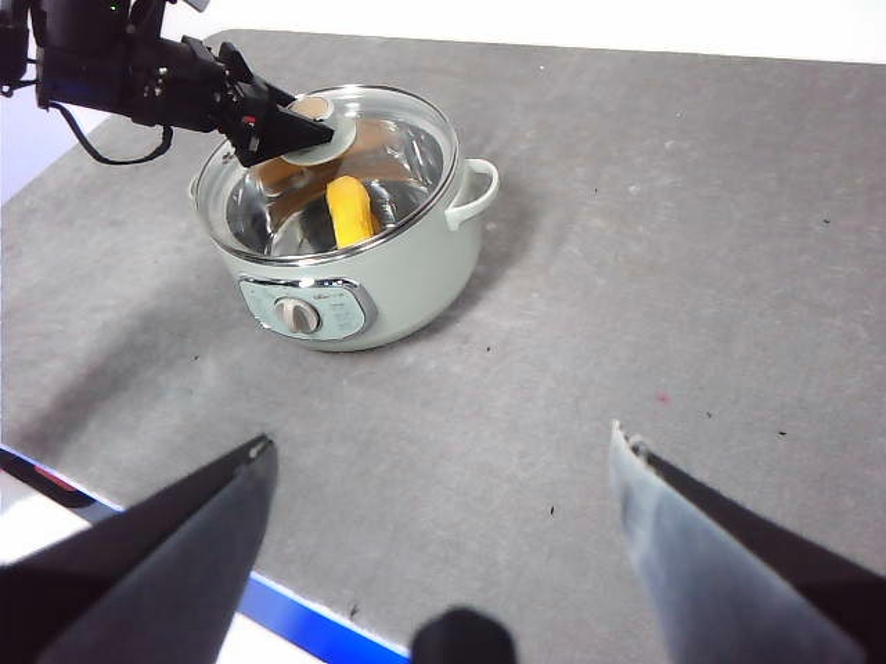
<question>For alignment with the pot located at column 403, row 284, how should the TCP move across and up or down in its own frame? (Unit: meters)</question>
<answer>It's 0.043 meters left and 0.081 meters down in the gripper's frame.</answer>
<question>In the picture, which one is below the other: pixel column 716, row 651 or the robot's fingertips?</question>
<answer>In the picture, pixel column 716, row 651 is below the robot's fingertips.</answer>
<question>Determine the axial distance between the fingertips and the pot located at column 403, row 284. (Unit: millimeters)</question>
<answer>Approximately 396 millimeters.</answer>
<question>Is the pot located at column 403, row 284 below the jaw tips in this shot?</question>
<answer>No.</answer>
